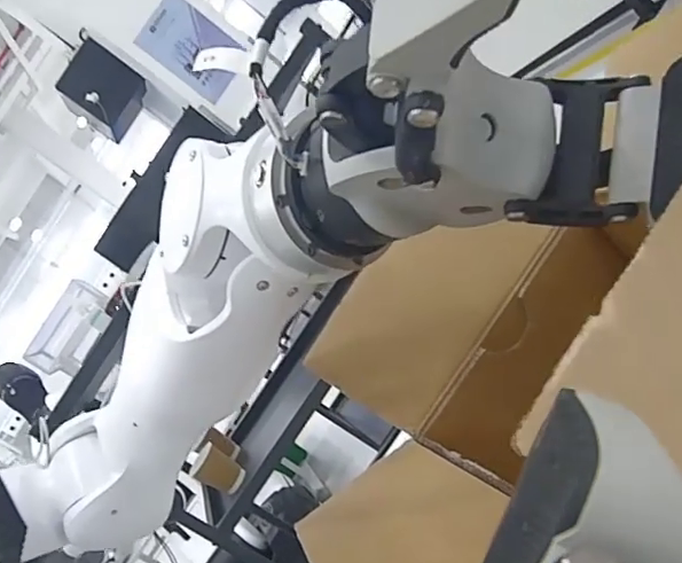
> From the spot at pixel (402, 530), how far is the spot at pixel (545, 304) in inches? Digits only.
9.2
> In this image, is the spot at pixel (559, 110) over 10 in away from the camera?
No
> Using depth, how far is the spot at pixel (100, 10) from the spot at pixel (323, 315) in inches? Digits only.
142.4
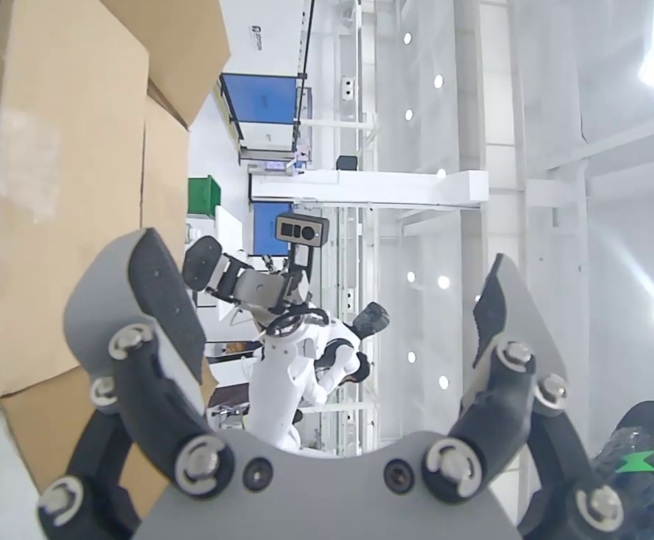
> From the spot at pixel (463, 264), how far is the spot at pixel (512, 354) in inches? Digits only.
249.6
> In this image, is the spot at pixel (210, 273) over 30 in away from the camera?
No
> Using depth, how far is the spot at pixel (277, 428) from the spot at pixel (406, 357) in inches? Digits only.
269.0
